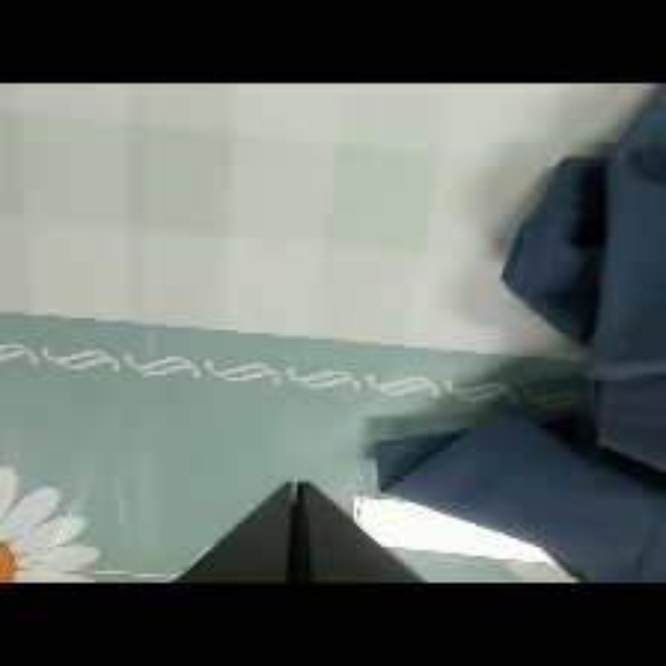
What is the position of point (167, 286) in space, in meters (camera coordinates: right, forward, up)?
(-0.053, 0.297, 0.036)

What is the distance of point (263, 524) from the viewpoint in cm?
15.9

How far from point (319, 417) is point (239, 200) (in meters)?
0.110

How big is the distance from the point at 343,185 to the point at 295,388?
0.095m

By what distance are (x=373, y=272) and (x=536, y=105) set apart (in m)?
0.091

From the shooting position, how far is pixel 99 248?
28.8 cm

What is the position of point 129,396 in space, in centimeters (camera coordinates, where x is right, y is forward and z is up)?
(-7.5, 32.0, -1.3)

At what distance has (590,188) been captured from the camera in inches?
10.56

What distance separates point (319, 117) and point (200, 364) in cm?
11.9

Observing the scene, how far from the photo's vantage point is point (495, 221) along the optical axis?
29.1 centimetres

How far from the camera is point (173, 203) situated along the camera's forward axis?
28.2 cm

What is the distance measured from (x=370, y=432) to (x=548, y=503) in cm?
8.7

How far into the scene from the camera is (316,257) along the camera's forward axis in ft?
0.966

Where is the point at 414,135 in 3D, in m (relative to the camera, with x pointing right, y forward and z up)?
(0.051, 0.274, 0.095)

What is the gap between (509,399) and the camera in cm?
32.6

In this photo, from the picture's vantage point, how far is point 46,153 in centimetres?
27.1

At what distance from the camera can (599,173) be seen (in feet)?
0.879

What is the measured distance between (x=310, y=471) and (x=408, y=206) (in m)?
0.137
